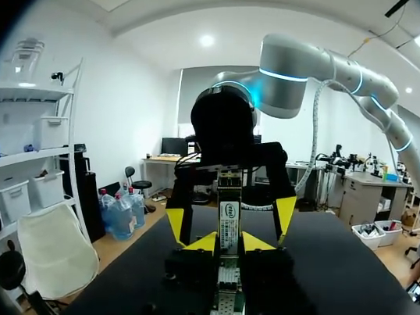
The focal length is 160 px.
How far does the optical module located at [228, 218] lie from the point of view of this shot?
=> 10 cm
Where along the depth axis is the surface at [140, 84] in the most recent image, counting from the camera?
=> 246 cm
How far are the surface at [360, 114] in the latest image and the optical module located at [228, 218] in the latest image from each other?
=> 355 cm
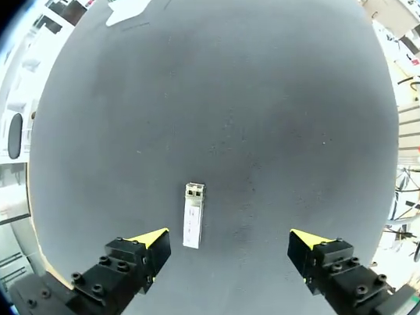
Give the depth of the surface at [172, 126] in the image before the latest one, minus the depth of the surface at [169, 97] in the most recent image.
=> 318 cm
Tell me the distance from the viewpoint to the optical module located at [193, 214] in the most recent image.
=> 12 cm
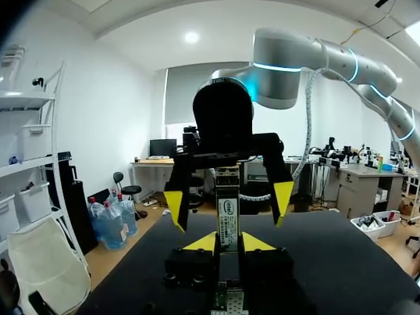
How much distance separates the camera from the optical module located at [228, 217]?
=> 11 cm
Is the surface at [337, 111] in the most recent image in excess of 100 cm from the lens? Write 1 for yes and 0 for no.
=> 1
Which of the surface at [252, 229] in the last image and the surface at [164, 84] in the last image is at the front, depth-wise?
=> the surface at [252, 229] in the last image
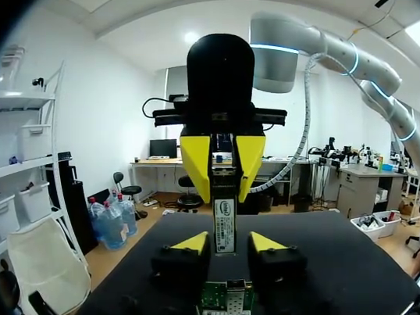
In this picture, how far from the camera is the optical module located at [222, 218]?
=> 11 cm
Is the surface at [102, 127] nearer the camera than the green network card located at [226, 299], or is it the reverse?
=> the green network card located at [226, 299]
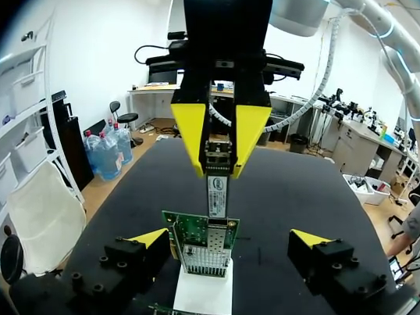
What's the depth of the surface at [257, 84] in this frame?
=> 13 cm
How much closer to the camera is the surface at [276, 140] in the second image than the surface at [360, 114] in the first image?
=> 194 cm
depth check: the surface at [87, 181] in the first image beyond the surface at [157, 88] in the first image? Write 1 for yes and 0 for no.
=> 0
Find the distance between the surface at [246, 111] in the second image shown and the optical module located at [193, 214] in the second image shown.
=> 9 cm
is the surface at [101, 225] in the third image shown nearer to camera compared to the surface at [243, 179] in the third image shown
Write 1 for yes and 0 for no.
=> 1
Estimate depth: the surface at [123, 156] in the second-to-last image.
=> 242 cm
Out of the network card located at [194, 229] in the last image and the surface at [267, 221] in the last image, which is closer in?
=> the network card located at [194, 229] in the last image
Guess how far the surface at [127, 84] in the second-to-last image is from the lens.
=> 235 cm
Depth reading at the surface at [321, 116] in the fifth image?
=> 207 cm
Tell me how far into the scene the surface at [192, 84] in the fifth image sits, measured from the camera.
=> 14 cm
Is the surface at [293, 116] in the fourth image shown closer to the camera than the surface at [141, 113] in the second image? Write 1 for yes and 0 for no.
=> 0
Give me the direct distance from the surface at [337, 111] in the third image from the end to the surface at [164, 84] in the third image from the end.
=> 342 cm
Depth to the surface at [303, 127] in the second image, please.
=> 12 cm
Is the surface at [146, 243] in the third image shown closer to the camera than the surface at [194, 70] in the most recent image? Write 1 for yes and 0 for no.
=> 0
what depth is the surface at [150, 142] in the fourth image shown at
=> 318 cm
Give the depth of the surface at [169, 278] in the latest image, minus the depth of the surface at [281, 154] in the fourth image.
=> -250 cm
